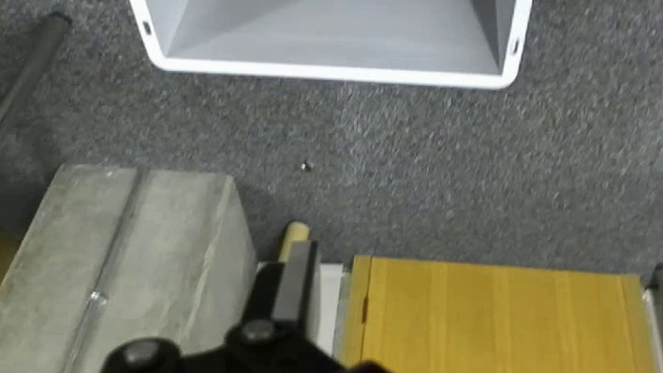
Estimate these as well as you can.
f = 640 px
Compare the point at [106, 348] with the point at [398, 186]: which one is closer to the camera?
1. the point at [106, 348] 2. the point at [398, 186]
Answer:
1.
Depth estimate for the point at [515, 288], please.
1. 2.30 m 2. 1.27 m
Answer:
1.
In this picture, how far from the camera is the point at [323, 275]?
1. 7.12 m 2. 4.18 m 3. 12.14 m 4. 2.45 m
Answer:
4.
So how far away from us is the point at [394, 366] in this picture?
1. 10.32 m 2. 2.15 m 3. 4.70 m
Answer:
2.
